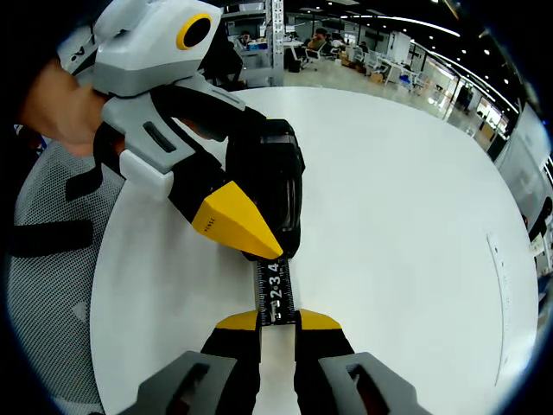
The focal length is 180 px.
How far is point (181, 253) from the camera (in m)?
0.150
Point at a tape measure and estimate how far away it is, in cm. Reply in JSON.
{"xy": [275, 300], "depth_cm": 11.5}
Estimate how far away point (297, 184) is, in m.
0.109
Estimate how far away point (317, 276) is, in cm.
14.0
